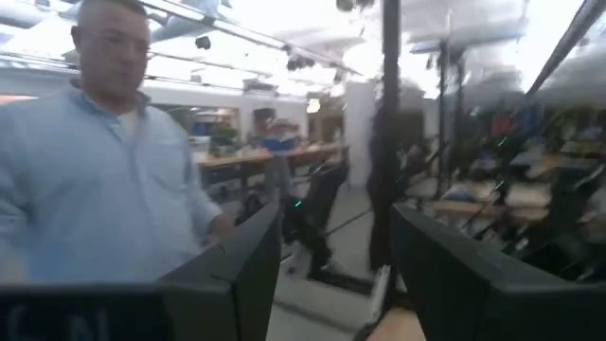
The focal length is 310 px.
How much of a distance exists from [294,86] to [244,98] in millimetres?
762

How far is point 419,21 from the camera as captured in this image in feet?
11.382

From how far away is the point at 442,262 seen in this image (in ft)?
0.241

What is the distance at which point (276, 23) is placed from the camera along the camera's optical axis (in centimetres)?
367.9

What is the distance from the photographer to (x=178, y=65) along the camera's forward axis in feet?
13.352

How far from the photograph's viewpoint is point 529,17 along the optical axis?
3.212 metres

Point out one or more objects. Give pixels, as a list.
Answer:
- light blue shirt [95,189]

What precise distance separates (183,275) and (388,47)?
749 millimetres

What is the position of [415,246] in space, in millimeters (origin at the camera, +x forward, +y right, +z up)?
(86, 32, -22)

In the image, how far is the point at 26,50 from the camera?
295.3 cm

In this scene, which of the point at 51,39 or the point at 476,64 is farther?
the point at 476,64

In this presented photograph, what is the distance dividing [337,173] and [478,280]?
36.84 inches

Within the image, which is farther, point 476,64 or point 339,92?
point 339,92

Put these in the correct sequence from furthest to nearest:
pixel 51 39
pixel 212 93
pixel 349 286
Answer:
1. pixel 212 93
2. pixel 51 39
3. pixel 349 286

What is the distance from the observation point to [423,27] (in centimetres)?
348.7

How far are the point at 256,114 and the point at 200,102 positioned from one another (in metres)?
0.781

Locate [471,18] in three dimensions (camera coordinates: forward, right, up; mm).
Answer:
(3364, 1871, 1659)

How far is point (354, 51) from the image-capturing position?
4.533 meters
